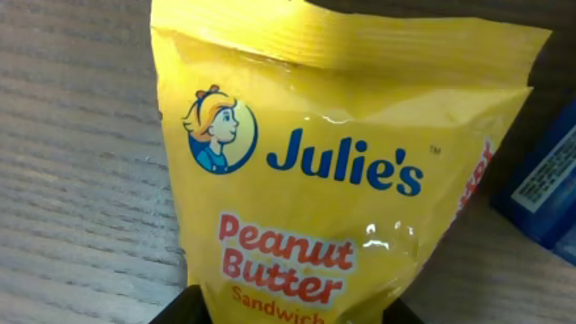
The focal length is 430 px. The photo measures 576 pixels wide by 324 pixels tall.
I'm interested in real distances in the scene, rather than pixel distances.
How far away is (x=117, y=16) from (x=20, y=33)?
0.90 inches

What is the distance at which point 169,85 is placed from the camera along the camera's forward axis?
0.075m

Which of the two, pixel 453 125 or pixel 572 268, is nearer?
pixel 453 125

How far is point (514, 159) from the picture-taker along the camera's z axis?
0.293 feet

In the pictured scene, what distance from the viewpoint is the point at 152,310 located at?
0.337ft

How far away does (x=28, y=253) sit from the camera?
0.337 feet

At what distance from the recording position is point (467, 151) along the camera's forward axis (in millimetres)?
71

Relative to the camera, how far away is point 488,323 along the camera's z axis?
0.097m

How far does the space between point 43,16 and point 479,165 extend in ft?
0.307

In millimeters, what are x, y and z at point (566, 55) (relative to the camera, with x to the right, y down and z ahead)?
(56, -21, 85)

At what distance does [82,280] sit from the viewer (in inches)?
4.05

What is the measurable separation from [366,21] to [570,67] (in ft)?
0.140

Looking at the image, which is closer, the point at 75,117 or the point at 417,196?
the point at 417,196

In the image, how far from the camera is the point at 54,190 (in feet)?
0.325

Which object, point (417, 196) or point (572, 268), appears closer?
point (417, 196)

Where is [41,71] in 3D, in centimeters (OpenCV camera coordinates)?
(-5.5, -2.0, 9.4)

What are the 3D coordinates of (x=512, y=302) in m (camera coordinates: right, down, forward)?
(0.050, 0.031, 0.095)

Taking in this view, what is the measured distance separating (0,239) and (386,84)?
97 millimetres

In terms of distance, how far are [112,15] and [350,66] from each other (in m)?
0.052

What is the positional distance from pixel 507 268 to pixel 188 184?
71mm

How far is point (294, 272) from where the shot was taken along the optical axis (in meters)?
0.071
